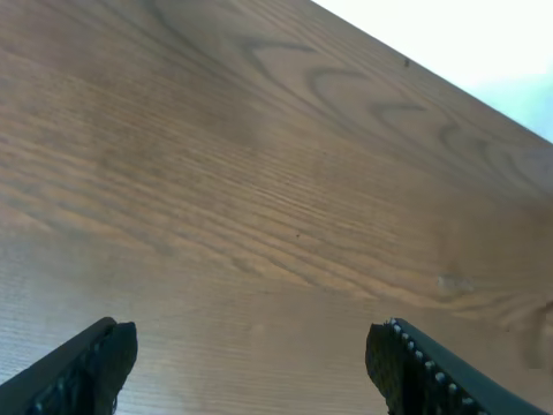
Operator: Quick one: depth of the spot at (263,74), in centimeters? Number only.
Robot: 43.2
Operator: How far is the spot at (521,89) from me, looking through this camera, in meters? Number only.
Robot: 0.597
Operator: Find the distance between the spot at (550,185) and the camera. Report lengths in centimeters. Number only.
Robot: 71.9
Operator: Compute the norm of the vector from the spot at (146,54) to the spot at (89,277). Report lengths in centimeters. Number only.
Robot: 22.3
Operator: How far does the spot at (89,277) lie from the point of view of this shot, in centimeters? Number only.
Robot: 32.1
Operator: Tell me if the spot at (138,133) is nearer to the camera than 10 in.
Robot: Nope
